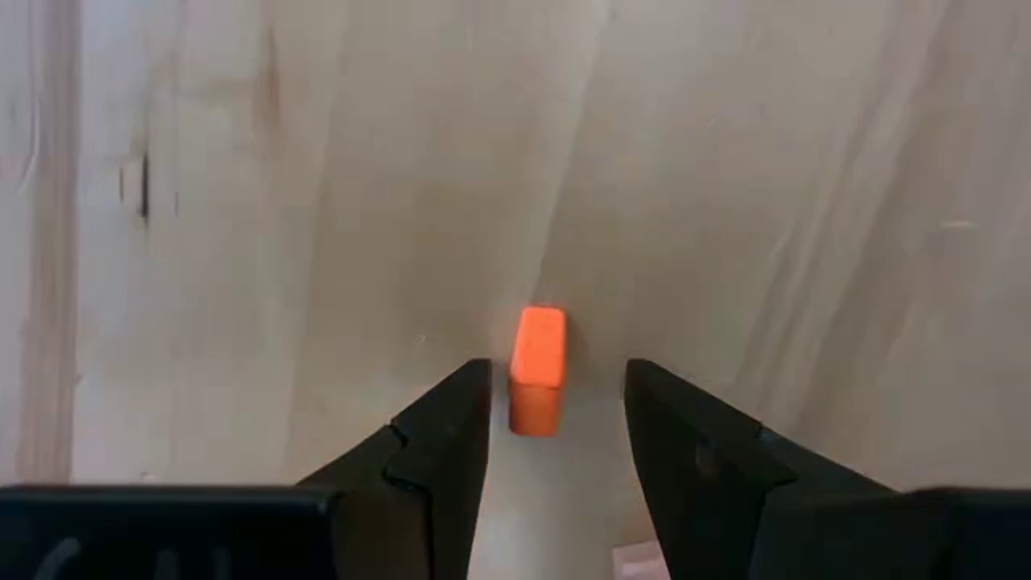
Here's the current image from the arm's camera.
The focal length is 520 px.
Hey, how wide's the small orange block, in cm? Number only.
Answer: 1.1
Actual length of the small orange block, please. I need it in cm. Number only.
Answer: 2.5
Depth reading at the small orange block, in cm? Number only.
Answer: 9.9
